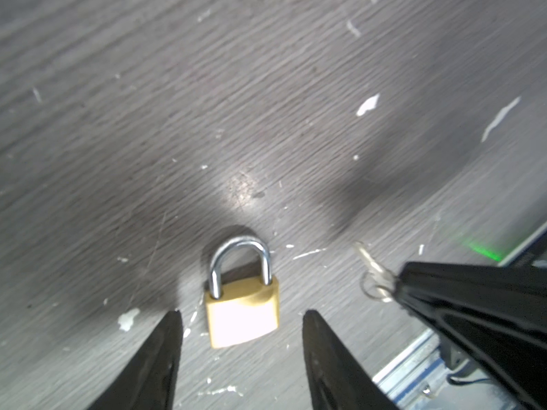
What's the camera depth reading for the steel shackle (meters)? 0.101 meters
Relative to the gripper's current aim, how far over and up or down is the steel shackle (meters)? Right: 0.002 meters; up: 0.025 meters
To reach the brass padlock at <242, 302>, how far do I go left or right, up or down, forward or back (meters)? Right: 0.002 meters; up: 0.000 meters; forward: 0.011 meters
